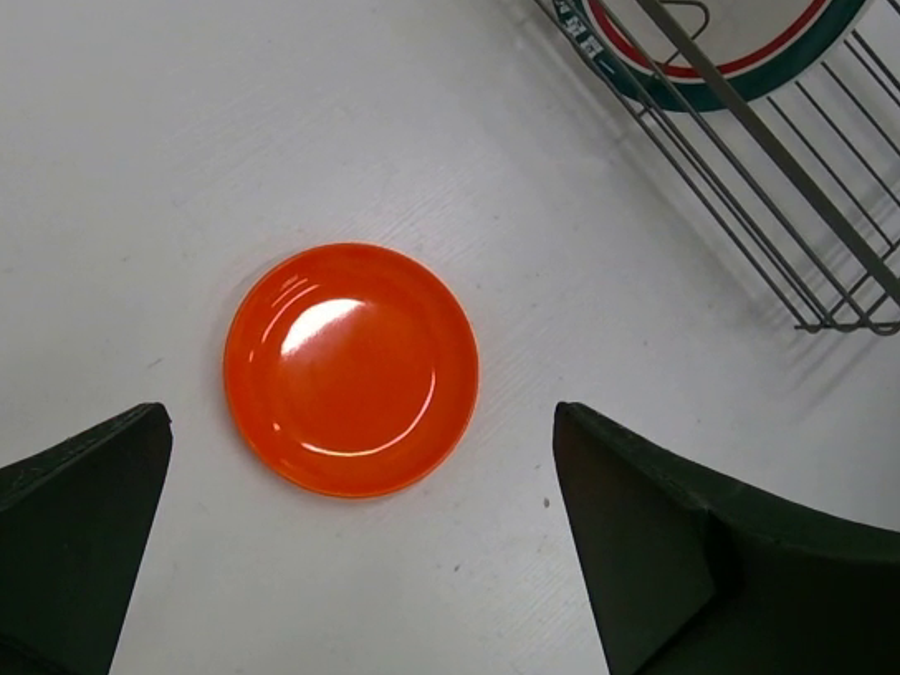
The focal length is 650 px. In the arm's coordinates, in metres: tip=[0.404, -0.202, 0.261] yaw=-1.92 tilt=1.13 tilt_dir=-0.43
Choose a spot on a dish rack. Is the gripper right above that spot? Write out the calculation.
Dish rack: at (798, 171)
Where the gripper would land: (305, 466)
Error right in the picture ≈ 0.258 m
Error up in the picture ≈ 0.153 m
Picture right, in the arm's axes = (cos(yaw), sin(yaw)) = (cos(-1.92), sin(-1.92)) = (-0.342, -0.940)
Picture up, in the arm's axes = (-sin(yaw), cos(yaw)) = (0.940, -0.342)
Move = error right × picture right + error up × picture up = 0.258 × (-0.342, -0.940) + 0.153 × (0.940, -0.342) = (0.056, -0.295) m
New position = tip + move = (0.404, -0.202) + (0.056, -0.295) = (0.460, -0.497) m
Distance to move = √(0.056² + (-0.295)²) = 0.300 m
Lined up (within 0.02 m)? 0.300 ≥ 0.02, so no
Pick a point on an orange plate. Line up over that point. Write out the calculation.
Orange plate: at (353, 369)
Where the gripper would land: (305, 466)
Error right in the picture ≈ 0.028 m
Error up in the picture ≈ 0.058 m
Picture right, in the arm's axes = (cos(yaw), sin(yaw)) = (cos(-1.92), sin(-1.92)) = (-0.342, -0.940)
Picture up, in the arm's axes = (-sin(yaw), cos(yaw)) = (0.940, -0.342)
Move = error right × picture right + error up × picture up = 0.028 × (-0.342, -0.940) + 0.058 × (0.940, -0.342) = (0.045, -0.046) m
New position = tip + move = (0.404, -0.202) + (0.045, -0.046) = (0.449, -0.248) m
Distance to move = √(0.045² + (-0.046)²) = 0.064 m
Lined up already (within 0.02 m)? 0.064 ≥ 0.02, so no
